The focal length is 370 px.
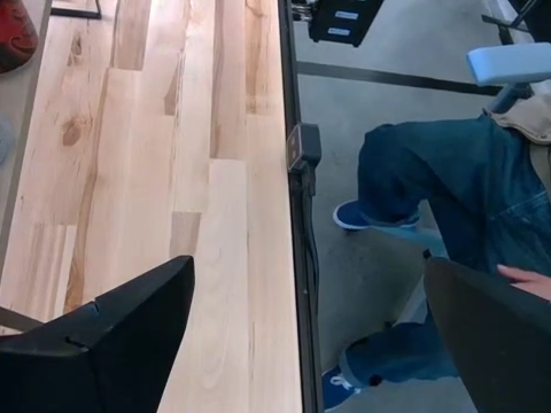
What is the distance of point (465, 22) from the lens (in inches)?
79.25

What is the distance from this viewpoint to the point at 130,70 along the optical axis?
0.47 metres

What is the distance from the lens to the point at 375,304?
50.27 inches

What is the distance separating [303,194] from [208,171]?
0.12m

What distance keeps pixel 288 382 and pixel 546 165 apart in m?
0.54

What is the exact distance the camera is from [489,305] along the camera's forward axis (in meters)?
0.08

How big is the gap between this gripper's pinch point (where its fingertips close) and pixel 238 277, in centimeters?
29.8

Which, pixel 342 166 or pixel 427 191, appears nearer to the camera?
pixel 427 191

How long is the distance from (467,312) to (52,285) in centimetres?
37.9

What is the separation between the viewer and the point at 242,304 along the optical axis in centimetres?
38.7

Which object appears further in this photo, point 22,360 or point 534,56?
point 534,56

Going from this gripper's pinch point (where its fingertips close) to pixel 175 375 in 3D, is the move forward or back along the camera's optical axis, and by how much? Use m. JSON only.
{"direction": "forward", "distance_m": 0.239}

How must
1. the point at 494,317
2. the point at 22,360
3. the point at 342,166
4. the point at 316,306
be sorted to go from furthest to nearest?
1. the point at 342,166
2. the point at 316,306
3. the point at 494,317
4. the point at 22,360

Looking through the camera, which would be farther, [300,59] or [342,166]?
[300,59]

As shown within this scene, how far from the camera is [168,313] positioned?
87 millimetres

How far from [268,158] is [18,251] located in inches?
11.04

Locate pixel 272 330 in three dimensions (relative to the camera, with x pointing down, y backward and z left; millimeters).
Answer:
(129, -383, 3)

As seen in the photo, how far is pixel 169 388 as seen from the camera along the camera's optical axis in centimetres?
34.3

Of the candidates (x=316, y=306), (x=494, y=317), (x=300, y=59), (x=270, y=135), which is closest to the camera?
(x=494, y=317)

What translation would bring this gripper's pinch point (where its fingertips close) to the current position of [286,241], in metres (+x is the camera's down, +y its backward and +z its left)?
(0.020, -0.315, -0.001)

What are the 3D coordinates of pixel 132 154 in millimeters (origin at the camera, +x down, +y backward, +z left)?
(-60, -426, 163)

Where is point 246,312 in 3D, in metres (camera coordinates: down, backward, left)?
(0.110, -0.385, 0.030)

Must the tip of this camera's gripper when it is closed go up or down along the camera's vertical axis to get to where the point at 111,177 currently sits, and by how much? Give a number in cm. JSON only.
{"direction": "up", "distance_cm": 5.2}

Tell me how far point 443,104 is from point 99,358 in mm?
1923

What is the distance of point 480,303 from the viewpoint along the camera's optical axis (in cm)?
8.0

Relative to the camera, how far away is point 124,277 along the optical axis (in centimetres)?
37.4

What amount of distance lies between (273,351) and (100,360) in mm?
338
